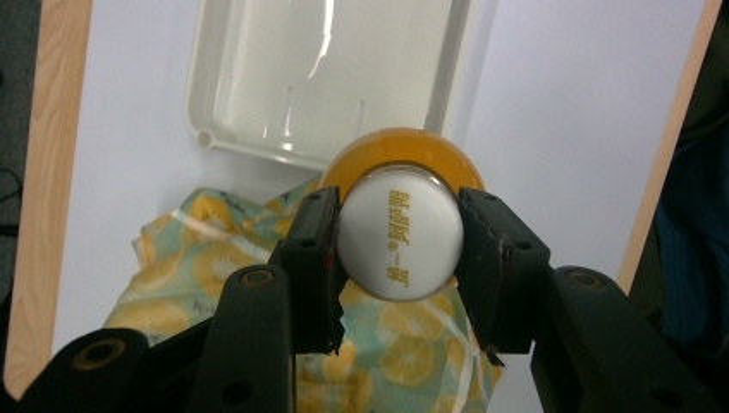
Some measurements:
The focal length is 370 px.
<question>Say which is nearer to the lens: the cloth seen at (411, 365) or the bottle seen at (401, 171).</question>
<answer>bottle</answer>
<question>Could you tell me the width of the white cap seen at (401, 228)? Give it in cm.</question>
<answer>3.0</answer>
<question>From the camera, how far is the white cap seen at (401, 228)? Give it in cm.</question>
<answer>9.2</answer>
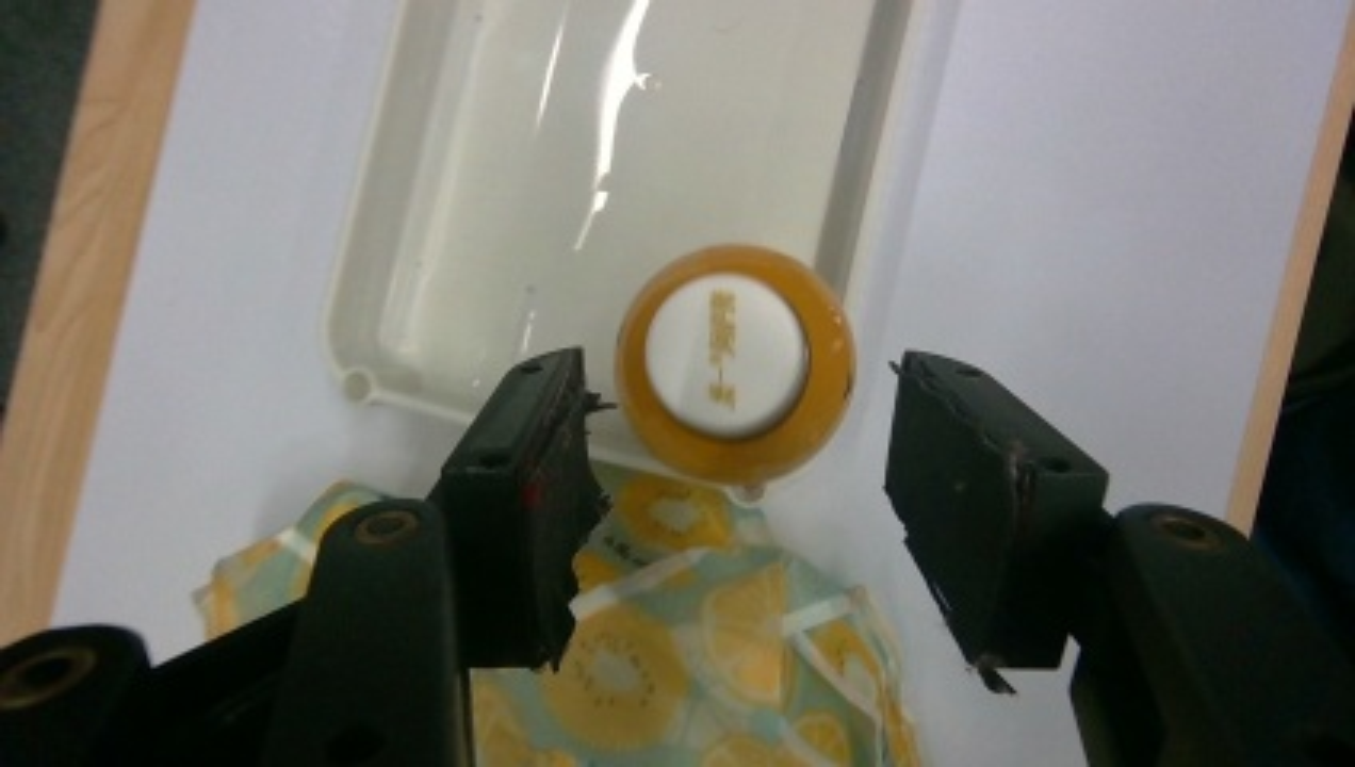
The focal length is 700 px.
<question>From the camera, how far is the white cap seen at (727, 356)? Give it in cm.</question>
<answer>12.9</answer>
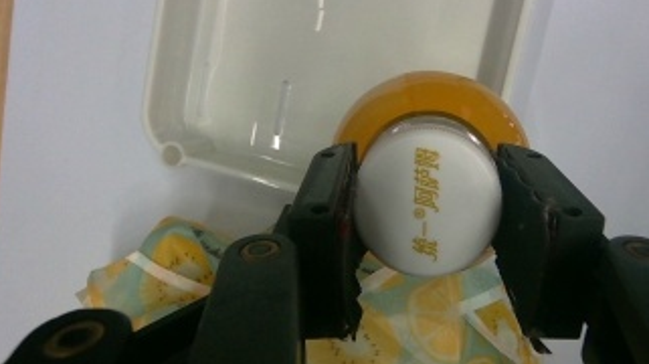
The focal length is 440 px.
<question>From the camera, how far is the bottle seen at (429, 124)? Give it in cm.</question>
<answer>9.4</answer>
